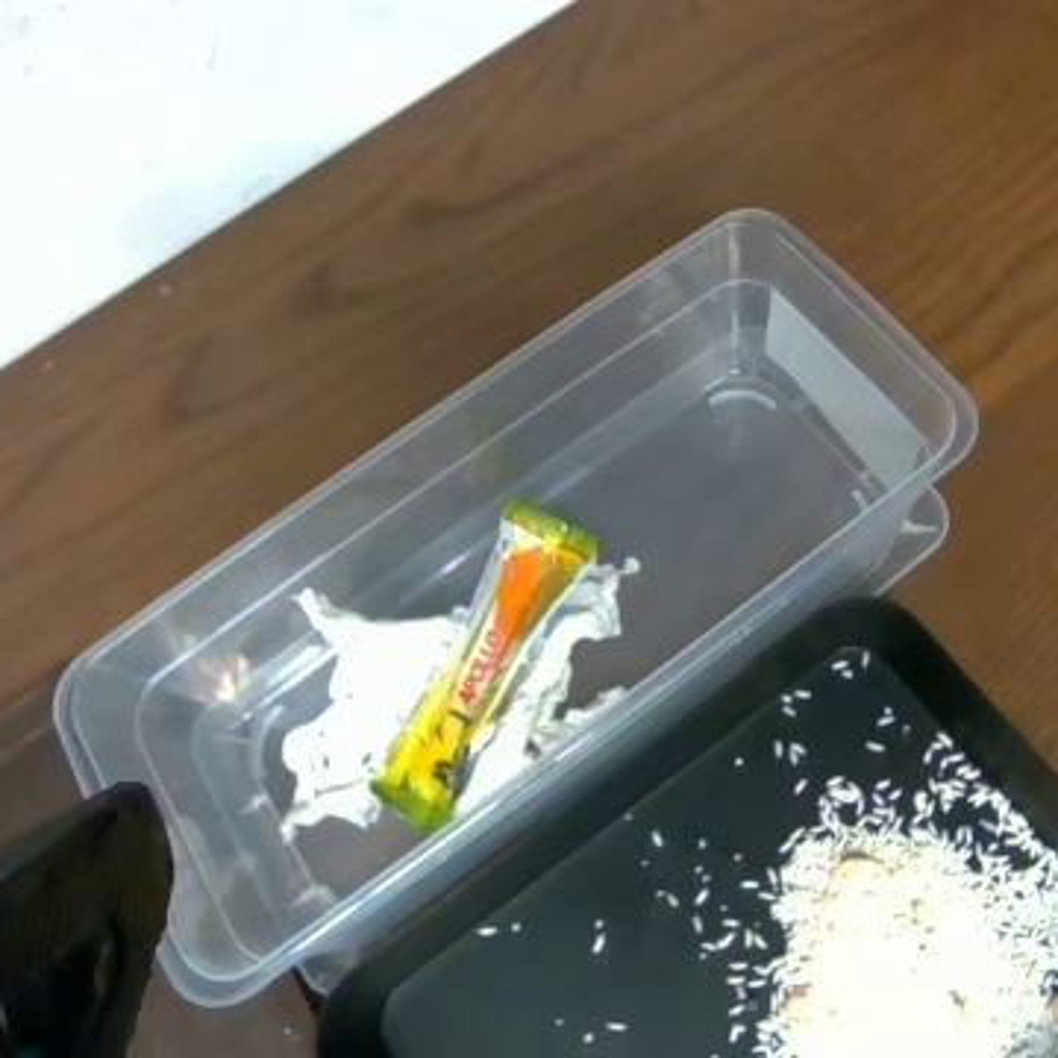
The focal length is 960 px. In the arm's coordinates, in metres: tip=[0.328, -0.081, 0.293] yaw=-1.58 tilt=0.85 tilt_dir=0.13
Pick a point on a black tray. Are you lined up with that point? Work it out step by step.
Black tray: at (454, 994)
Where the gripper would land if lowered vertically: (747, 928)
Error right in the picture ≈ -0.115 m
Error up in the picture ≈ -0.025 m
Picture right, in the arm's axes = (cos(yaw), sin(yaw)) = (cos(-1.58), sin(-1.58)) = (-0.009, -1.000)
Picture up, in the arm's axes = (-sin(yaw), cos(yaw)) = (1.000, -0.009)
Move = error right × picture right + error up × picture up = -0.115 × (-0.009, -1.000) + (-0.025) × (1.000, -0.009) = (-0.024, 0.115) m
New position = tip + move = (0.328, -0.081) + (-0.024, 0.115) = (0.304, 0.034) m
Length of the move = √((-0.024)² + 0.115²) = 0.117 m
Lined up (within 0.02 m)? 0.117 ≥ 0.02, so no
